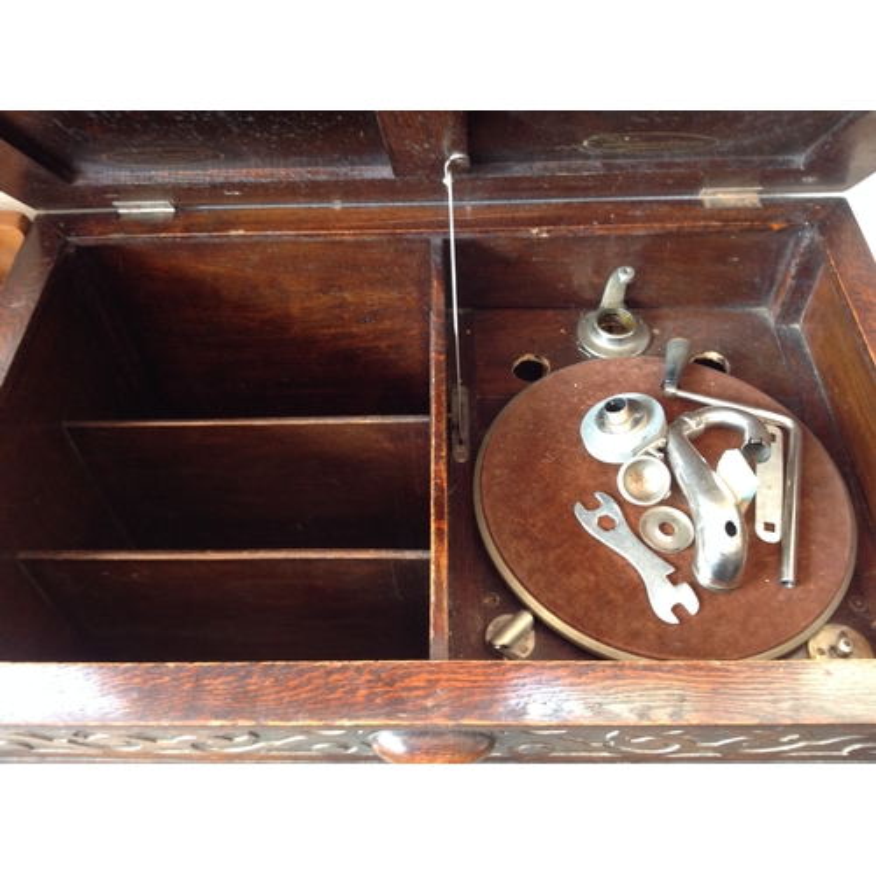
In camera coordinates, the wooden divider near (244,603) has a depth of 0.994 m.
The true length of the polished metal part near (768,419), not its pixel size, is 0.210 m.
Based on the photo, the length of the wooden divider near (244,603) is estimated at 0.339 m.
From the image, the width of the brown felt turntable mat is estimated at 0.290 m.
